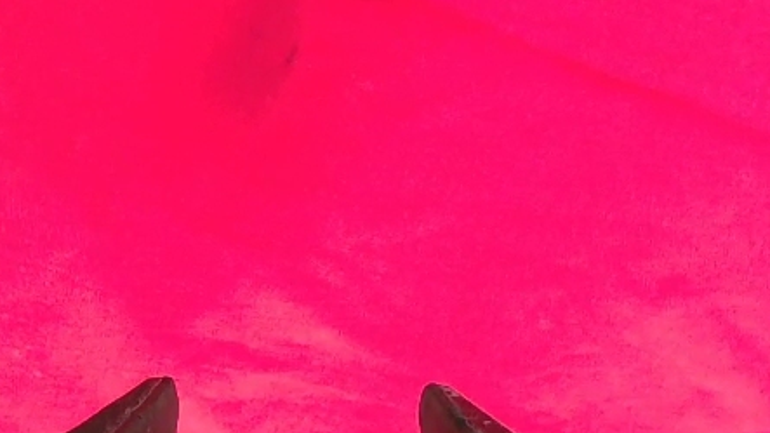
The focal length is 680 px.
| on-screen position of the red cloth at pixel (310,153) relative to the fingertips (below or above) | above |
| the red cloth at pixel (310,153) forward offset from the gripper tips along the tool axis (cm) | 8.0 |
